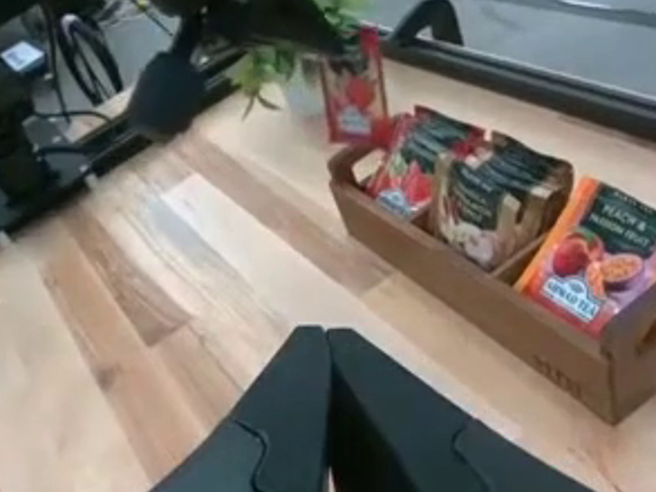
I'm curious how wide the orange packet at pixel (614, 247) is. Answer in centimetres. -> Roughly 5.8 centimetres.
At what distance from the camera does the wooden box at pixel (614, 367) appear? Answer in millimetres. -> I'd say 336 millimetres.
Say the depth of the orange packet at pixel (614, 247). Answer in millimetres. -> About 358 millimetres from the camera.
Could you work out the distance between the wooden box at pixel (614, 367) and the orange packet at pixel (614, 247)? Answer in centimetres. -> About 6.1 centimetres, straight-line.
